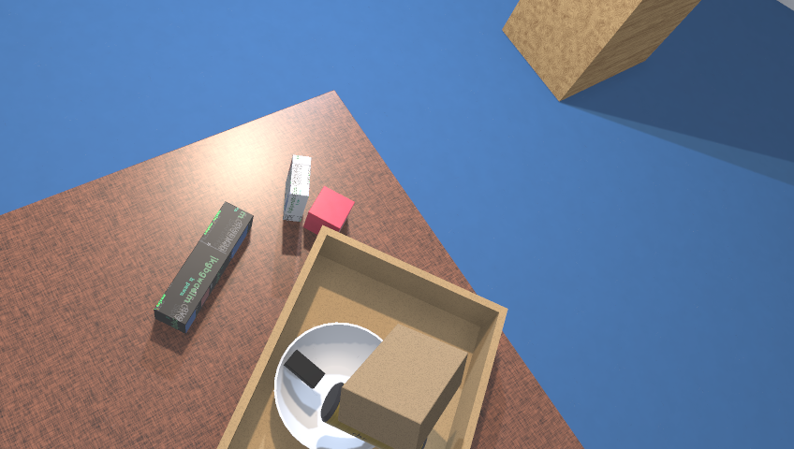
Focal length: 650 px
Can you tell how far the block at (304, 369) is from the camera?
Close to 0.87 m.

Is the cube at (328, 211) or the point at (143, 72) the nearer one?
the cube at (328, 211)

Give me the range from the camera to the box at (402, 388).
I'd estimate 0.78 m.

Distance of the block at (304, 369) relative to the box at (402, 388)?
Roughly 0.16 m in a straight line.

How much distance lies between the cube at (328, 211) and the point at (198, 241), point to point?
Estimated: 0.19 m.

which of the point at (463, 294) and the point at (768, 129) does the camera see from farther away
Looks like the point at (768, 129).

